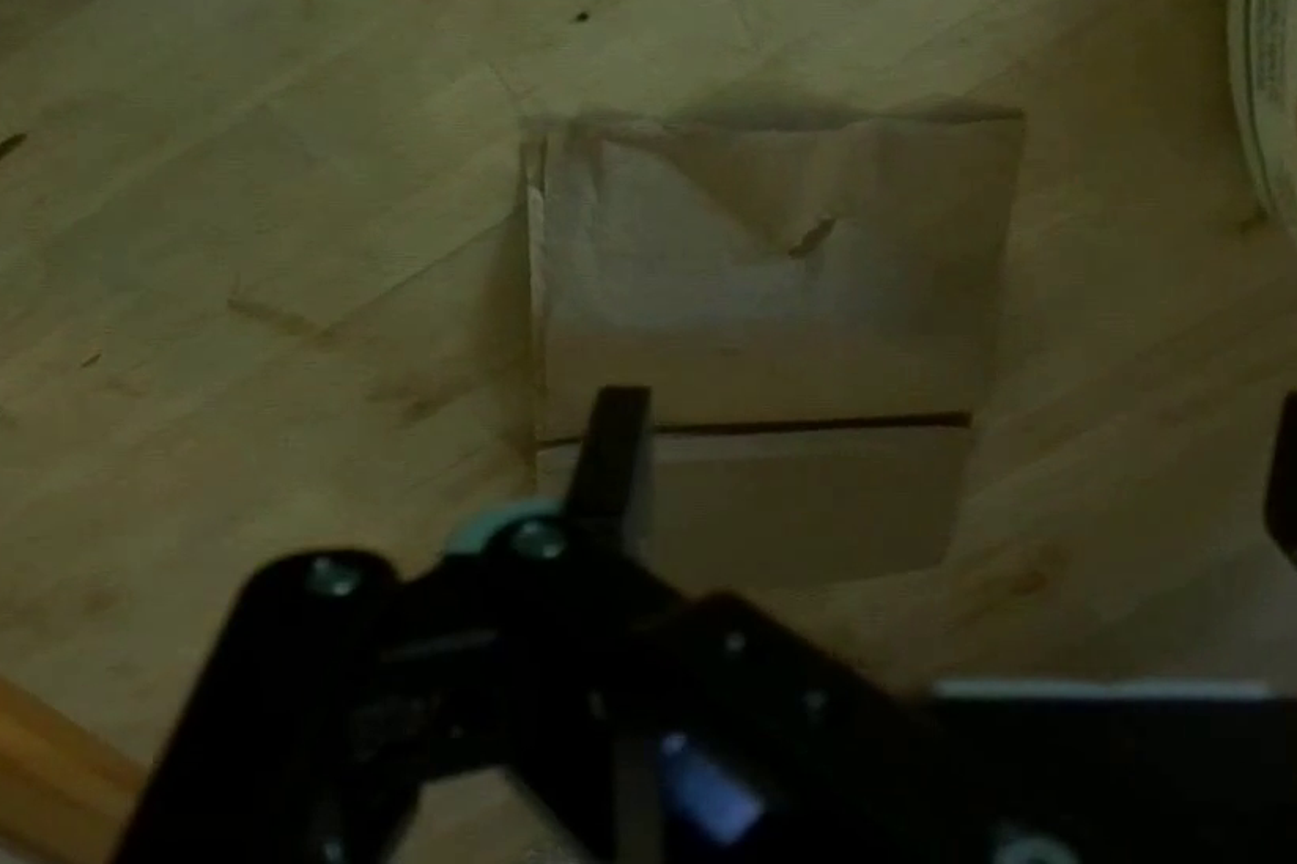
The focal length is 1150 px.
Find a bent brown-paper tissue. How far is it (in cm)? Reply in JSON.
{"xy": [764, 260], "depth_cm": 38.7}
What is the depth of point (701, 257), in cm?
38.1
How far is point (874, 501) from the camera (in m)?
0.457
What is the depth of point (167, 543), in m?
0.405
